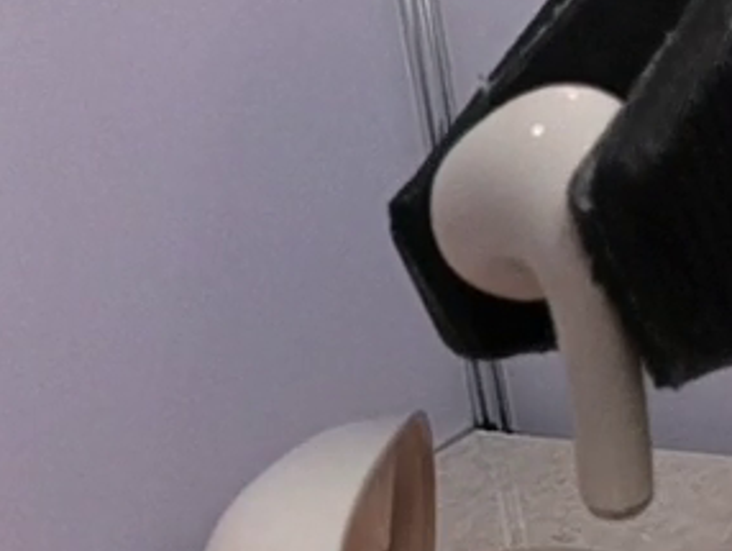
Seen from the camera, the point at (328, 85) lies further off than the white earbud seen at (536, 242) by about 32.7 inches.
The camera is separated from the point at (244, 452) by 31.8 inches.
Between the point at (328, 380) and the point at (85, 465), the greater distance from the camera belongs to the point at (328, 380).
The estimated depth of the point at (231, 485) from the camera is 31.4 inches.
